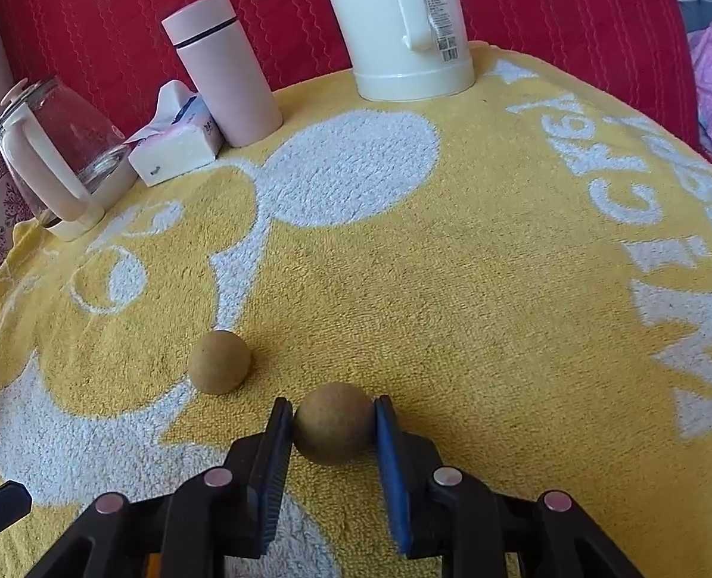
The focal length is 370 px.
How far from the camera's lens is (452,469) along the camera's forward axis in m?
0.08

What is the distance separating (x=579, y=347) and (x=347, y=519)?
104mm

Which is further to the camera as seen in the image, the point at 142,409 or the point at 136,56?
the point at 136,56

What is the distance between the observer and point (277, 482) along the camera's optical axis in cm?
8.6

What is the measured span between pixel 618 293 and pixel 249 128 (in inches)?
12.98

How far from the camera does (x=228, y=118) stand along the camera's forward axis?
0.31 metres

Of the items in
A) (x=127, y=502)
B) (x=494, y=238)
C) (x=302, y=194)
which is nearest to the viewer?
(x=127, y=502)

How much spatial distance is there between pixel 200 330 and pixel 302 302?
2.25 inches

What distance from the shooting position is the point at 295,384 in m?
0.14

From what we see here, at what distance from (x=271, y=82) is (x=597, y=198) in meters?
0.67

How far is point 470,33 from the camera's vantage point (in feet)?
1.90

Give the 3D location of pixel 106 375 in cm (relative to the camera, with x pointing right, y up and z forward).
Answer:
(-14.5, -4.8, 17.3)

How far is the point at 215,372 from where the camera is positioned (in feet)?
0.44

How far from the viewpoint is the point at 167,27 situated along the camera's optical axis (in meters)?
0.23

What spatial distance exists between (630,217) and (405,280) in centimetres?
12.9

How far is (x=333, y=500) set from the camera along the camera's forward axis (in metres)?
0.11

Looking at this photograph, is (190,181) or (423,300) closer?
(423,300)

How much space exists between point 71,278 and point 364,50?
33.6 centimetres

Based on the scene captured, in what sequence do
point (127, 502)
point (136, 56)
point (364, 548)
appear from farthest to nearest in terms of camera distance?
1. point (136, 56)
2. point (364, 548)
3. point (127, 502)

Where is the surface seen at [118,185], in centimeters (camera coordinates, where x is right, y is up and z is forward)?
(-26.9, 12.5, 34.5)

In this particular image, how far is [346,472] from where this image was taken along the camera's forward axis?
114mm

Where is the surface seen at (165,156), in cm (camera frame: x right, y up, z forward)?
(-18.8, 13.7, 31.5)

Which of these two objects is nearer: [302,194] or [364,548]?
[364,548]
